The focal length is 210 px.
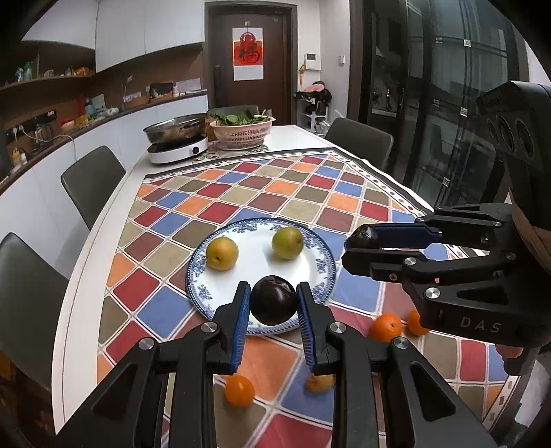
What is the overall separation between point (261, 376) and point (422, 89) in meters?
1.738

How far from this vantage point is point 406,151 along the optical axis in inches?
51.93

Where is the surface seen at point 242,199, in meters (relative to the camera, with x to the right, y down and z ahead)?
(-0.070, -0.078, 0.470)

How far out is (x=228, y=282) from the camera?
11.47 inches

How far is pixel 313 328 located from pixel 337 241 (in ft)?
0.971

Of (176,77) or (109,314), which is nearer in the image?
(109,314)

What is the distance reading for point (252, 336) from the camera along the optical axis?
23.3 centimetres

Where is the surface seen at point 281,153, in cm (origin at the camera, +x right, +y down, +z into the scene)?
(3.0, -29.1, 72.3)

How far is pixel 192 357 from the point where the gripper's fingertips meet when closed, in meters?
0.075

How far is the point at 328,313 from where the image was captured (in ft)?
0.299

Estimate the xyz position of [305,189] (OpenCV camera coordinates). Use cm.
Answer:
(7.9, -11.1, 50.8)

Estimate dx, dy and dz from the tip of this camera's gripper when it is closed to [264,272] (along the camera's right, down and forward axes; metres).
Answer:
(-0.012, 0.021, 0.176)

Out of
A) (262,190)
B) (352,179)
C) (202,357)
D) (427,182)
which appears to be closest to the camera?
(202,357)

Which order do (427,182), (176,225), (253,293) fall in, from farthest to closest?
(427,182) → (176,225) → (253,293)

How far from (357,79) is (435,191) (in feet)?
3.929

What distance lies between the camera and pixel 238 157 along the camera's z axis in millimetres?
699

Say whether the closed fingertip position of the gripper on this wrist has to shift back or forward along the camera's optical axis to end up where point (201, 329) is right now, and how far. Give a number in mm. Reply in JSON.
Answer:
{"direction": "back", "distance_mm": 53}

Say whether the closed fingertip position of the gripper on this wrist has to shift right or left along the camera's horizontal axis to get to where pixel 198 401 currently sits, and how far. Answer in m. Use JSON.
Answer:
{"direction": "left", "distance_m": 0.021}

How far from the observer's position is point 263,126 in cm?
69.7

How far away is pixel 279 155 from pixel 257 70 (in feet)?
6.252

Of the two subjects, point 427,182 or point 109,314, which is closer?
point 109,314

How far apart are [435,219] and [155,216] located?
1.620 ft

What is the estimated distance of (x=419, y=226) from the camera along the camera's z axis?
0.383ft

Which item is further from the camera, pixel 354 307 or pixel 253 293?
pixel 354 307

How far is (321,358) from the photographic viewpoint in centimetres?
6.7

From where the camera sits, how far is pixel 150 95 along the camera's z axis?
4.633 ft

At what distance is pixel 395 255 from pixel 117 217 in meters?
0.572
